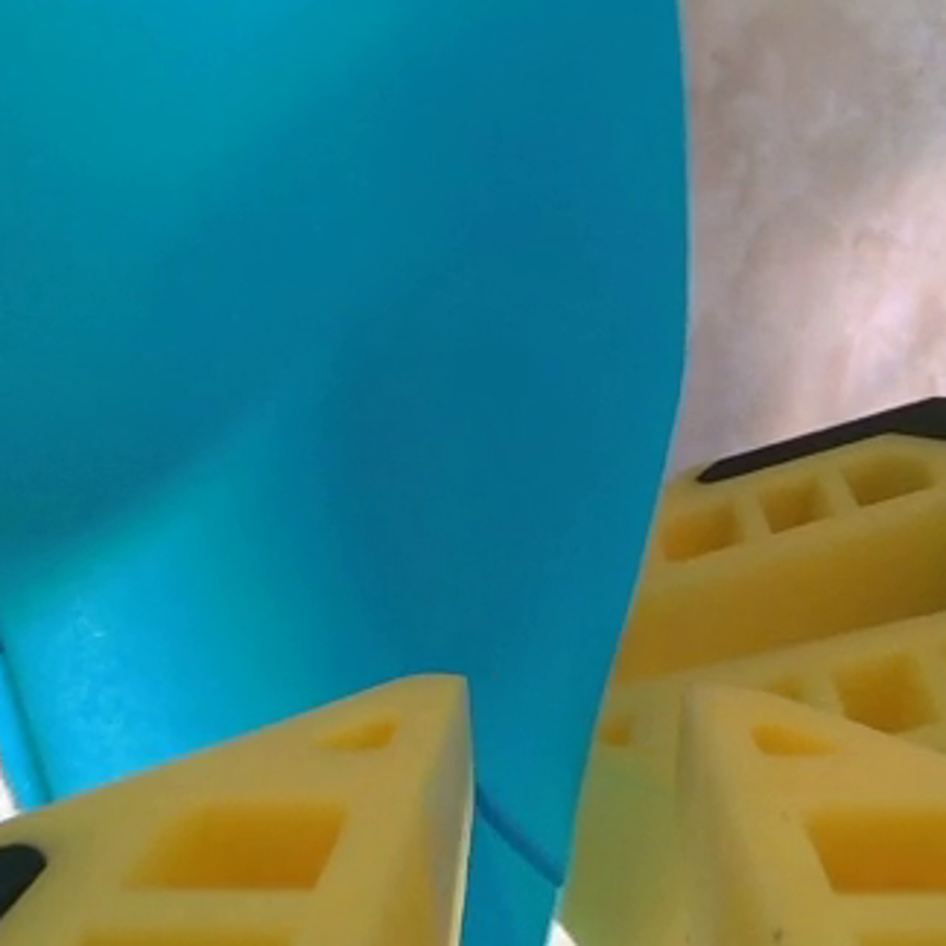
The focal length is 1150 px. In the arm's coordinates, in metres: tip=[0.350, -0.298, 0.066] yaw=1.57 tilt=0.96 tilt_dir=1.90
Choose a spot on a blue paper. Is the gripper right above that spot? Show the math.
Blue paper: at (272, 200)
Spot straight below the gripper: (220, 586)
Gap right in the picture ~ 0.009 m
Gap up in the picture ~ 0.040 m
Picture right, in the arm's axes = (cos(yaw), sin(yaw)) = (cos(1.57), sin(1.57)) = (0.001, 1.000)
Picture up, in the arm's axes = (-sin(yaw), cos(yaw)) = (-1.000, 0.001)
Move = gap right * picture right + gap up * picture up = 0.009 * (0.001, 1.000) + 0.040 * (-1.000, 0.001) = (-0.040, 0.009) m
Target = tip + move = (0.350, -0.298) + (-0.040, 0.009) = (0.310, -0.289) m
Distance to move = sqrt((-0.040)**2 + 0.009**2) = 0.041 m
Lined up (within 0.02 m)? 0.041 >= 0.02, so no
